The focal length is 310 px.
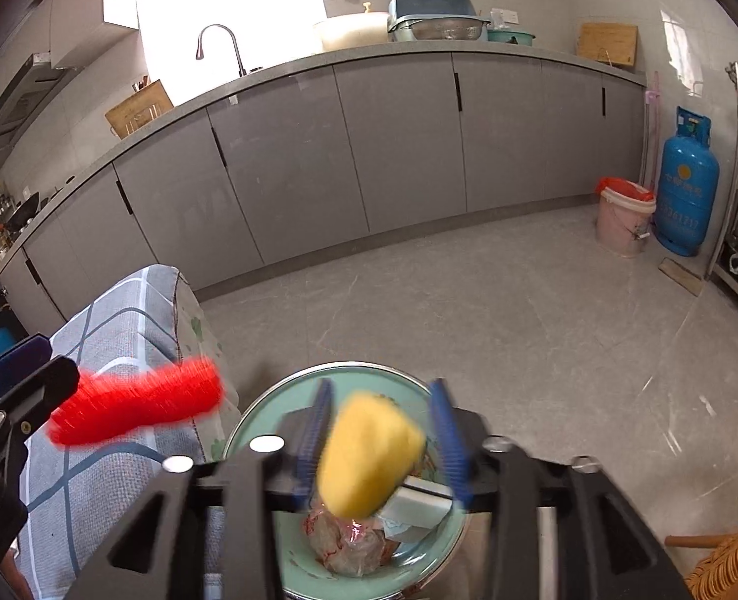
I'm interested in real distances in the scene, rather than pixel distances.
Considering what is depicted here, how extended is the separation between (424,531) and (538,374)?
54.1 cm

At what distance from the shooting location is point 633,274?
2.684 feet

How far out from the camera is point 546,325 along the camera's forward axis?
2.494 feet

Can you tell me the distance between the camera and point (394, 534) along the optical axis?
9.74 inches

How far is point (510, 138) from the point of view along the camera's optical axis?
98.8cm

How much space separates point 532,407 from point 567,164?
1.129m

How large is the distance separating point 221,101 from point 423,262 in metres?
0.907

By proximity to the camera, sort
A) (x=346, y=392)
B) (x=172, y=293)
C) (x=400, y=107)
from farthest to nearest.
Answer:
(x=400, y=107)
(x=172, y=293)
(x=346, y=392)

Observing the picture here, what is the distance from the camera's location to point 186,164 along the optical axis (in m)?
0.837

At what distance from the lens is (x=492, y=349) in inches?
29.47

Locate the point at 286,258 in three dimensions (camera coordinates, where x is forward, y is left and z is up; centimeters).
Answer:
(115.1, 31.9, 16.0)

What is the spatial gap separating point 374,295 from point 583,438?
752 millimetres

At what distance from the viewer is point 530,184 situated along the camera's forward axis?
112.5 cm

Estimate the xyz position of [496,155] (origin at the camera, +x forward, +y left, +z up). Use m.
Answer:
(1.028, -0.492, 0.571)

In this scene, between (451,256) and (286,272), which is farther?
(286,272)

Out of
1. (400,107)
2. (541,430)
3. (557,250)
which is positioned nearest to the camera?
(541,430)

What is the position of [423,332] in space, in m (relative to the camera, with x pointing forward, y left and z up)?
(0.845, -0.151, -0.091)

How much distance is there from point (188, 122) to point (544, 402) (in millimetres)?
1302

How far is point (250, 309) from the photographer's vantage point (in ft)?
3.580

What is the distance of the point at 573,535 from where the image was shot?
1.65 inches

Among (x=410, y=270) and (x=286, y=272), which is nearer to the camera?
(x=410, y=270)

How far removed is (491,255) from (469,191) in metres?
0.278

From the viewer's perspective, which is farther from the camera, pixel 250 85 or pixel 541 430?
pixel 250 85
